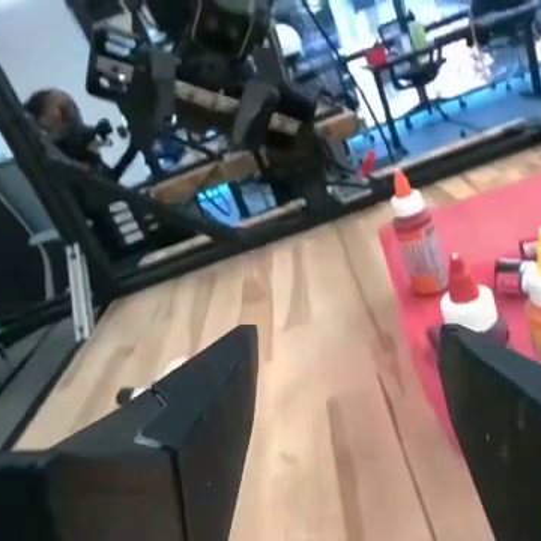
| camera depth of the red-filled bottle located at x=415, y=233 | 431 millimeters. |
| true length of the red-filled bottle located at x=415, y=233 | 117 millimeters. |
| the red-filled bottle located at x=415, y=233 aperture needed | 33 millimeters. |
